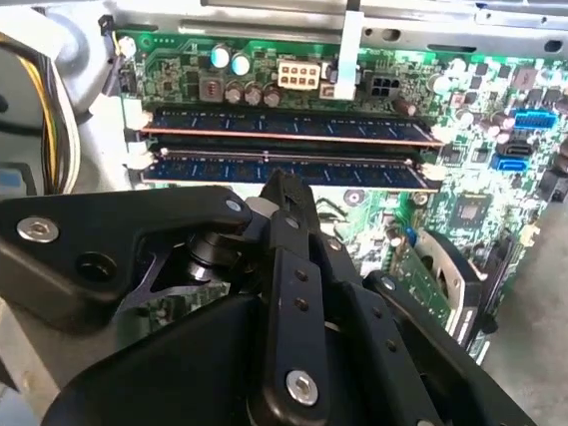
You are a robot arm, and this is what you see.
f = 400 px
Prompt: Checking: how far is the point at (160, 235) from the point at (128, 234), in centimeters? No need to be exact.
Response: 1 centimeter.

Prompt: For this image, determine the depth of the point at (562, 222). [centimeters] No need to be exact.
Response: 23 centimeters.

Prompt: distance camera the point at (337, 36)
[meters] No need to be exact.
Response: 0.19 meters.

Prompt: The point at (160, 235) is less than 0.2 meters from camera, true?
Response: Yes.

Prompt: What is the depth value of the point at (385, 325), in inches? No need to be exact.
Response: 3 inches.

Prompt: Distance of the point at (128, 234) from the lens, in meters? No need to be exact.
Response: 0.08 meters.

